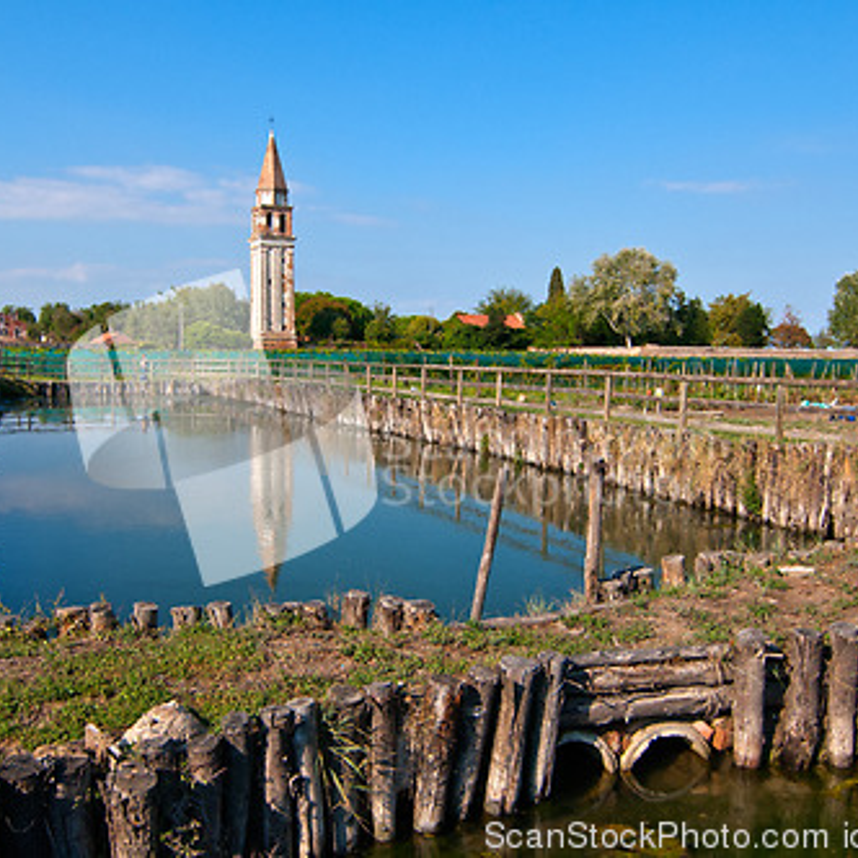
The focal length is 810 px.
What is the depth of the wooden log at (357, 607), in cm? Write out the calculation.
Edges: (355, 589), (355, 629)
Real size ~ 29.2 cm
Size in the image = 629 - 589 = 40 px
Depth = focal length * real size / size in the image = 810 * 29.2 / 40 = 591.3 cm
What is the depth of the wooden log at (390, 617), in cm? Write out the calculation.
Edges: (388, 595), (388, 635)
Real size ~ 29.3 cm
Size in the image = 635 - 595 = 40 px
Depth = focal length * real size / size in the image = 810 * 29.3 / 40 = 593.3 cm
